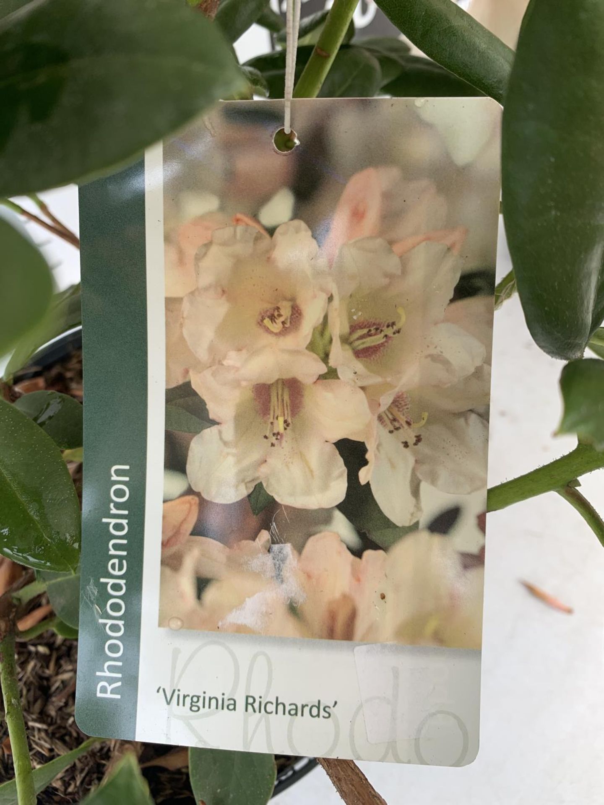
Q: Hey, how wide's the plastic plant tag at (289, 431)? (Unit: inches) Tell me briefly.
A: Edge to edge, the plastic plant tag at (289, 431) spans 3.2 inches.
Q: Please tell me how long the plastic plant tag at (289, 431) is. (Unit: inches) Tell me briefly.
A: At full length, the plastic plant tag at (289, 431) measures close to 5.2 inches.
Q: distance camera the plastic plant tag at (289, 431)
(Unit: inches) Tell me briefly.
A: The plastic plant tag at (289, 431) has a depth from the camera of 8.6 inches.
